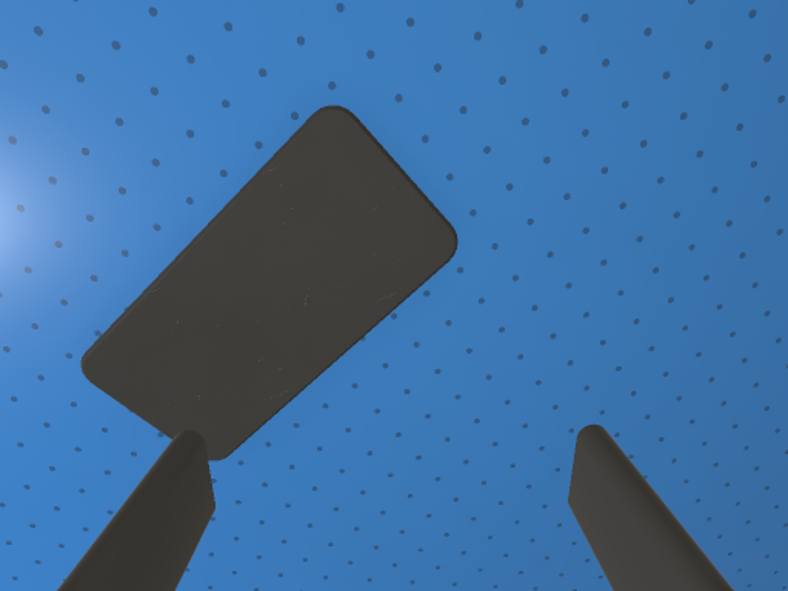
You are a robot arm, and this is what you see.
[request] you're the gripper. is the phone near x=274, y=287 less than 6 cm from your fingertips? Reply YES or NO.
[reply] NO
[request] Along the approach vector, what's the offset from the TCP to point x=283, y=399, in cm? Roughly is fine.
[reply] approximately 9 cm
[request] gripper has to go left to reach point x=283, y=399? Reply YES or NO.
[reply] YES
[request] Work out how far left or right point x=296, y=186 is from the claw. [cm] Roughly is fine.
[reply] 3 cm to the left
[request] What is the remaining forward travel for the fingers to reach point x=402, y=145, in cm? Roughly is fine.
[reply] approximately 10 cm
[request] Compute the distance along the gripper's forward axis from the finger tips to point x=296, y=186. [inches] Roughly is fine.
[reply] approximately 3 in
